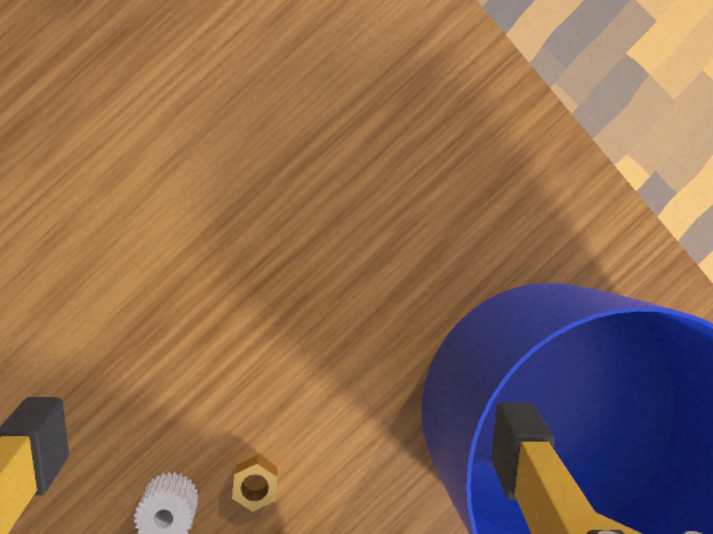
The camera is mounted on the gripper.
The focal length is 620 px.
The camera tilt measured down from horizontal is 80°.
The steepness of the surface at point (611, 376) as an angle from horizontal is 0°.
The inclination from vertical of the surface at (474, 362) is 1°.
